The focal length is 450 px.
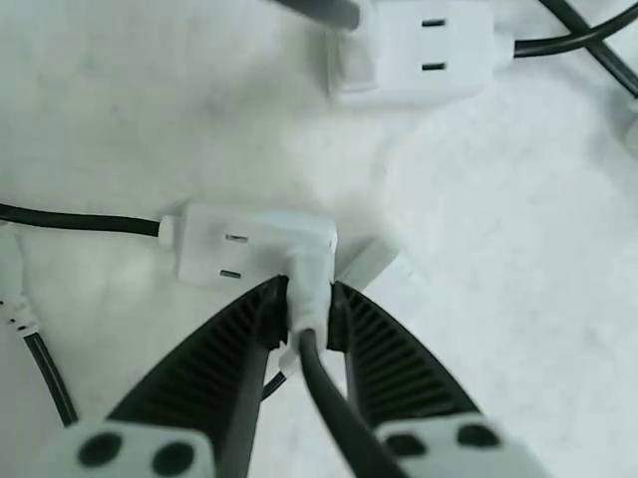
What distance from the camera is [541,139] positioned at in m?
0.155

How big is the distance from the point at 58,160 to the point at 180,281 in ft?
0.189

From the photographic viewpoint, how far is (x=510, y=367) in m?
0.168

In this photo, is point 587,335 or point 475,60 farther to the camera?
point 587,335

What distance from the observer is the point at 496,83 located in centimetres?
15.2

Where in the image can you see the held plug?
(308, 267)

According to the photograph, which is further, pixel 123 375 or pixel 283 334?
pixel 123 375

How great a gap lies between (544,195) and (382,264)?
2.40 inches

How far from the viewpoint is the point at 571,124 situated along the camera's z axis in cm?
15.5

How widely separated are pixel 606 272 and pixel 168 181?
6.23 inches

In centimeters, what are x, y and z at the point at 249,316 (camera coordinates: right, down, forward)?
(-1.6, 2.1, 11.4)

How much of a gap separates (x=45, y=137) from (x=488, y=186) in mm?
151

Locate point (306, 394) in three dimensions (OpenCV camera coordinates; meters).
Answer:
(-0.003, 0.061, 0.170)

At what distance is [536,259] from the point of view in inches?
6.36

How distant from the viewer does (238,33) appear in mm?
147

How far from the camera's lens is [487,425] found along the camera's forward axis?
0.254 ft

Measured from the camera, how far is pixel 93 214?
0.157m
